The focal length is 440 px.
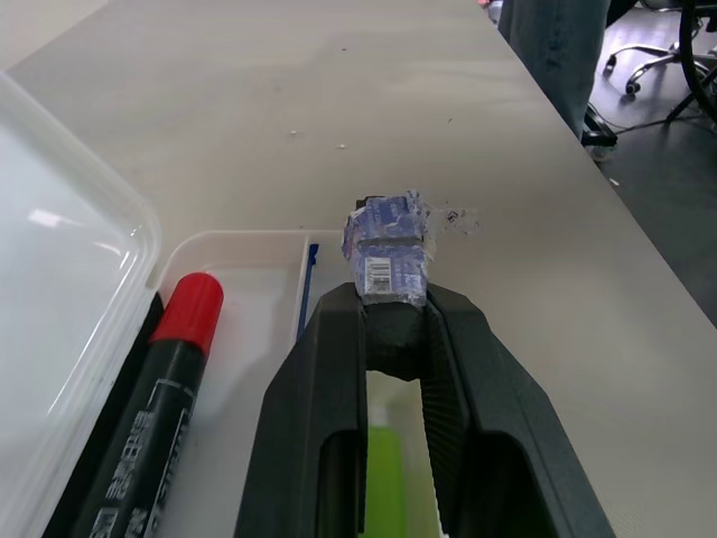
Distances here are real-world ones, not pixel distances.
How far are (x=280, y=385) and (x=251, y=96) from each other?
269 millimetres

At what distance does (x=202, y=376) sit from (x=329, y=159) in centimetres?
13.5

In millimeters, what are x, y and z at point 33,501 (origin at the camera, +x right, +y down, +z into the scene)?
(-78, 55, 106)

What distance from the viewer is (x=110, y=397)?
0.127 meters

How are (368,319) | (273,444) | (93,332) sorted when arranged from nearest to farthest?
1. (273,444)
2. (368,319)
3. (93,332)

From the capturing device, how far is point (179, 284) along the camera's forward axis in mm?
149

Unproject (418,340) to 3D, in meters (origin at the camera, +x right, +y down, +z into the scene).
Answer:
(0.012, 0.013, 0.085)

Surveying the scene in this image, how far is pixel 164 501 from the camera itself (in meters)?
0.109

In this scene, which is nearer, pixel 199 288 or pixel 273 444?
pixel 273 444

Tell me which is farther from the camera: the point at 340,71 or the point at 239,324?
the point at 340,71

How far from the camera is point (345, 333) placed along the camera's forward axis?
7.5 centimetres

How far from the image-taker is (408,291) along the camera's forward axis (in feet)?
0.293

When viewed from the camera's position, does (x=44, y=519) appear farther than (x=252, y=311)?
No

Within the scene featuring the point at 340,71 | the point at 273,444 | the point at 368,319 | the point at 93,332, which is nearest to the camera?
the point at 273,444

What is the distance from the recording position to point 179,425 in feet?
0.391

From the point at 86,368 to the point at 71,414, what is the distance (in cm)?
1.5

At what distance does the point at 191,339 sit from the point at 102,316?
42 mm

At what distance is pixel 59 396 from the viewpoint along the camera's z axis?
4.99 inches

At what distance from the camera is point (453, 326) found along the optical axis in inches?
3.04

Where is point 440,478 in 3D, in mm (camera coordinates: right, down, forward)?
(13, 33, 71)

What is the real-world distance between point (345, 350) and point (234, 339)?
3.32 inches

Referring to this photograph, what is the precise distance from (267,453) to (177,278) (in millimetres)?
116

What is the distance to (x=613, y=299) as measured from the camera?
157 mm
